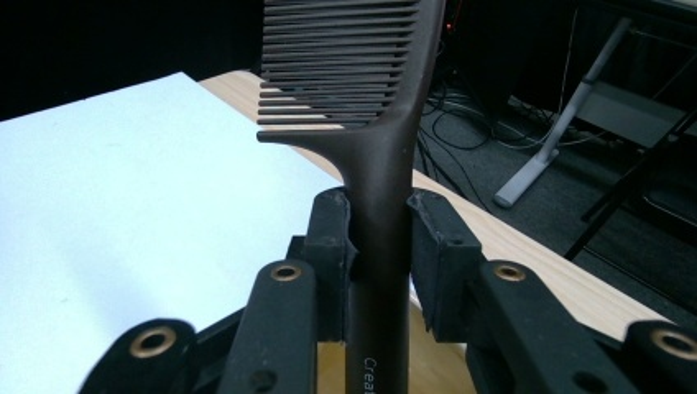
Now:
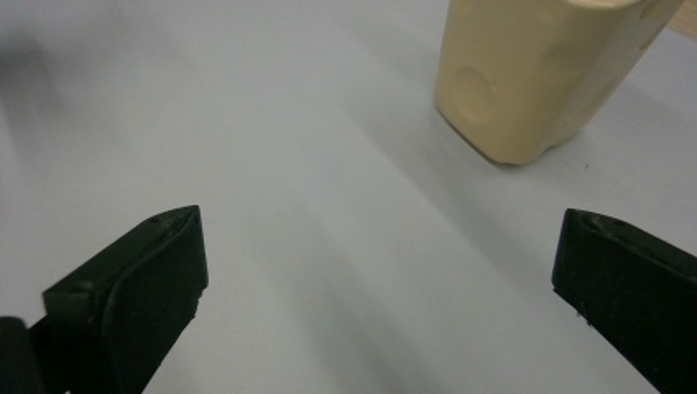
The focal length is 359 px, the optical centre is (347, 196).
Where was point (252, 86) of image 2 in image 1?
out of view
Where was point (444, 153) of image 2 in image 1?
out of view
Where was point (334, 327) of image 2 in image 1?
out of view
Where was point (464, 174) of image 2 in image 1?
out of view
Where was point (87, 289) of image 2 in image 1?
on the gripper
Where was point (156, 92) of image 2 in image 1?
out of view
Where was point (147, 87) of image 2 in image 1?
out of view
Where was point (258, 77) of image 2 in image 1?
out of view
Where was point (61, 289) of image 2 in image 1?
on the gripper
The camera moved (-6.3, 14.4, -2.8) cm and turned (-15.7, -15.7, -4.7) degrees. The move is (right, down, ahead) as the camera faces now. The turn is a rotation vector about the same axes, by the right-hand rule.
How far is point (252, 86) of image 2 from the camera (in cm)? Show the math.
Match in image 1: out of view, so can't triangulate
Depth by eye ≈ 27.8 cm
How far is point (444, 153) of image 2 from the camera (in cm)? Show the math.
Match in image 1: out of view, so can't triangulate
Depth by eye ≈ 23.4 cm
